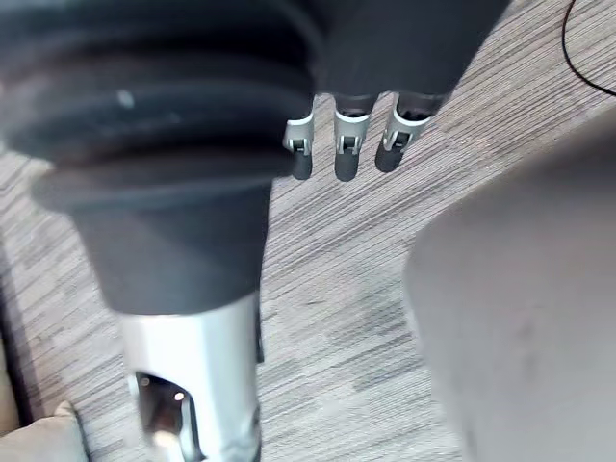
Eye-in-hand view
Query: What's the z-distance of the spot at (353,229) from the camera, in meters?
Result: That's 0.591 m.
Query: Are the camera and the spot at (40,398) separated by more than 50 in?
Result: No
